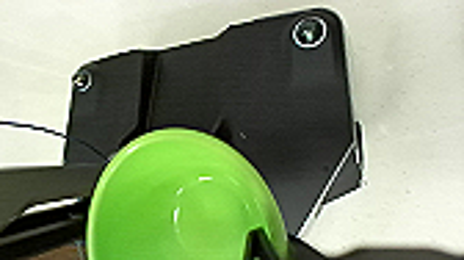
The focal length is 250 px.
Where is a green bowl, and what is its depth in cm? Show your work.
Location: (180, 200)
Endpoints: (95, 193), (272, 193)
Size in pixels = 272 - 95 = 177 px
Physical size ≈ 11.1 cm
Distance = focal length · physical size / size in pixels = 250 · 11.1 / 177 = 15.7 cm
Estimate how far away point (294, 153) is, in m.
0.407
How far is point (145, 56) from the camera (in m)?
0.575
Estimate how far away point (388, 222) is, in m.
0.606
